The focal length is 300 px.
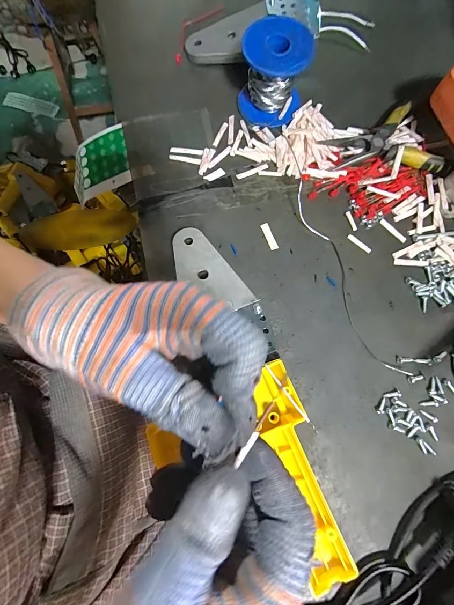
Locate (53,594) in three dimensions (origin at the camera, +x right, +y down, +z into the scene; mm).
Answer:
(-149, 252, 260)

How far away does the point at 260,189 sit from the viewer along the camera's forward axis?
0.301 metres

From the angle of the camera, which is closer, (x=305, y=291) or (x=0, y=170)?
(x=305, y=291)

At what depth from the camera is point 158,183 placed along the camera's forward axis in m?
0.301

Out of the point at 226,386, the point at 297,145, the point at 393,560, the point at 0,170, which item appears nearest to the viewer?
the point at 226,386

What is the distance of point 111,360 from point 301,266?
8.03 inches

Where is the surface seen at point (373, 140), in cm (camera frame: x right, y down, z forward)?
(14.5, -16.1, 29.8)

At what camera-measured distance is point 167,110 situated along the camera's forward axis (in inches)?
12.74

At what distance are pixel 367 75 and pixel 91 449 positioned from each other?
0.485 m

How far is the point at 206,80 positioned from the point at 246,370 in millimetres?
342

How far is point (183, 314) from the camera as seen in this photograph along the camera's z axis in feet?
0.434

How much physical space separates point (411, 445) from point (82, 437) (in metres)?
0.292

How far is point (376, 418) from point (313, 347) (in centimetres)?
7.7

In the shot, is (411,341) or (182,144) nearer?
(411,341)

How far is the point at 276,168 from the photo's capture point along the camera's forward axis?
30.4 centimetres

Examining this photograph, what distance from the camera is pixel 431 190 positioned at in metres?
0.297

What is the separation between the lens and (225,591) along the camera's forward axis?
11.6cm

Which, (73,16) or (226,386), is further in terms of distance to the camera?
(73,16)

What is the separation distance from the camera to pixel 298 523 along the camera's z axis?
12.3 centimetres

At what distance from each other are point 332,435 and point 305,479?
46mm

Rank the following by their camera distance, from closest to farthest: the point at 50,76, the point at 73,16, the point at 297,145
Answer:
the point at 297,145 → the point at 73,16 → the point at 50,76

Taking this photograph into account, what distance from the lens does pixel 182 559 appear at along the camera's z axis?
111 millimetres

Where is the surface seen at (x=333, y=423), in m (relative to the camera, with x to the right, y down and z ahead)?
(0.089, 0.101, 0.251)
